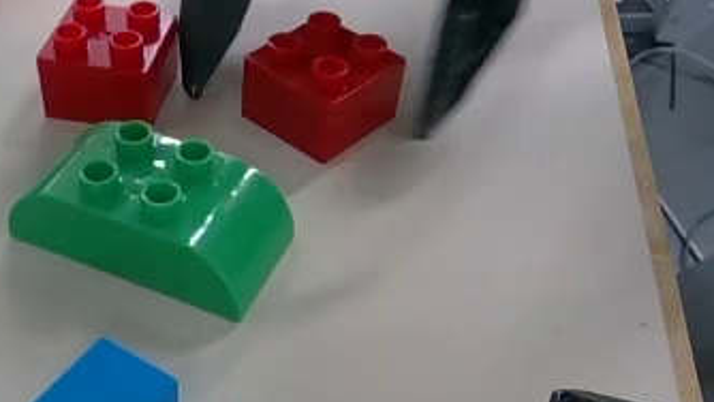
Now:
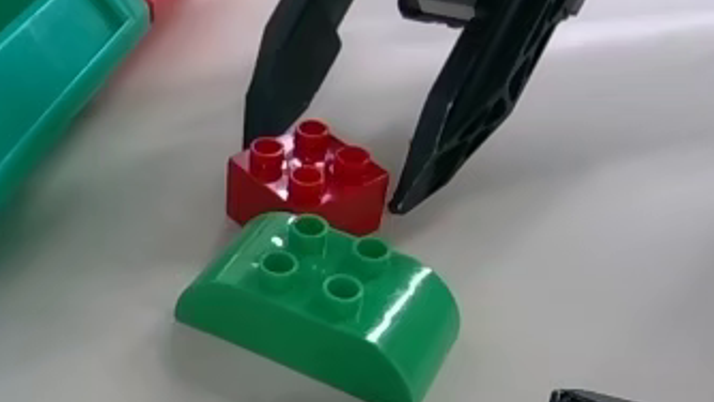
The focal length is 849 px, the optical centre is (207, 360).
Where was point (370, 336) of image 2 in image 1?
[191, 241]
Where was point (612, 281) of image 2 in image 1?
[437, 165]
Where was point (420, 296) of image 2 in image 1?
[245, 198]
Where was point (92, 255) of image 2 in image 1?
out of view
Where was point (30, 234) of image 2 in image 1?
out of view
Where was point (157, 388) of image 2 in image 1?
out of view
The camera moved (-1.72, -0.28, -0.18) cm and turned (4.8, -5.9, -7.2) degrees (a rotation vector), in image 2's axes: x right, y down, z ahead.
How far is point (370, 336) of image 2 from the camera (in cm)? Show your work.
Match in image 1: (191, 241)
Lens distortion: small
Corrected for the turn = (191, 241) rotated by (-4.8, 5.9, 7.2) degrees = (289, 317)
Disparity in x = 289 - 370 = -81 px
Pixels from centre = 289 - 207 = 82 px
Depth = (focal length * move right - pixels from centre * move ahead) / disparity = (849 * (-1.72) - 82 * (-0.18)) / (-81) = (-1460.28 - (-14.76)) / (-81) = -1445.52 / (-81) = 17.8 cm
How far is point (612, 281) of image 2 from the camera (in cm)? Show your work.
Match in image 1: (437, 165)
Lens distortion: small
Corrected for the turn = (437, 165) rotated by (-4.8, 5.9, 7.2) degrees = (549, 269)
Disparity in x = 549 - 612 = -63 px
Pixels from centre = 549 - 207 = 342 px
Depth = (focal length * move right - pixels from centre * move ahead) / disparity = (849 * (-1.72) - 342 * (-0.18)) / (-63) = (-1460.28 - (-61.56)) / (-63) = -1398.72 / (-63) = 22.2 cm
